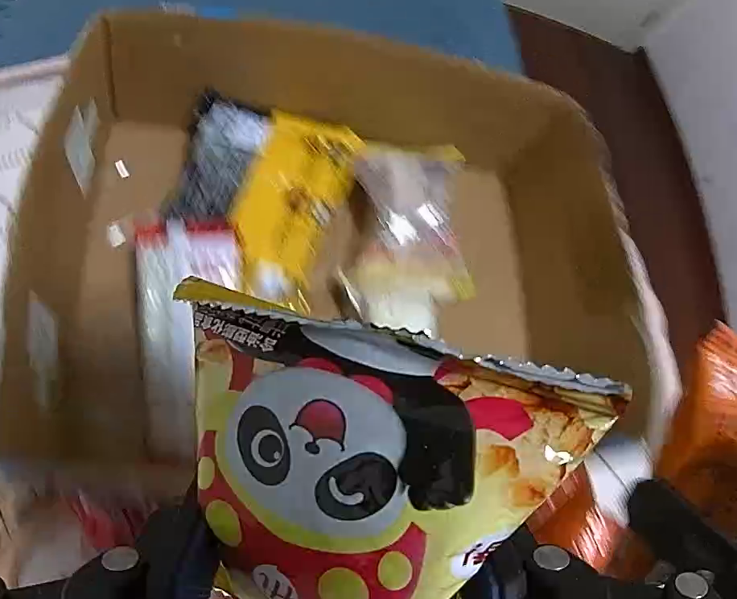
<question>nearer the camera? pixel (518,24) or pixel (372,150)</question>
<answer>pixel (372,150)</answer>
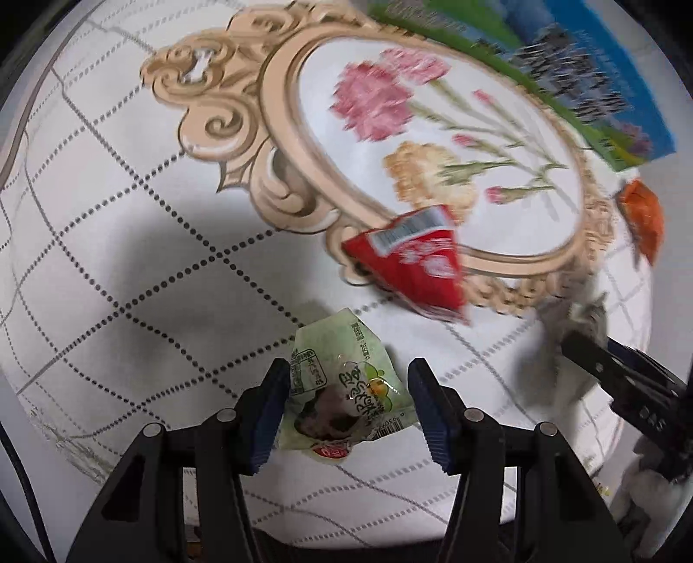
<question>nearer the camera? pixel (202,496) or pixel (487,376)</question>
<answer>pixel (202,496)</answer>
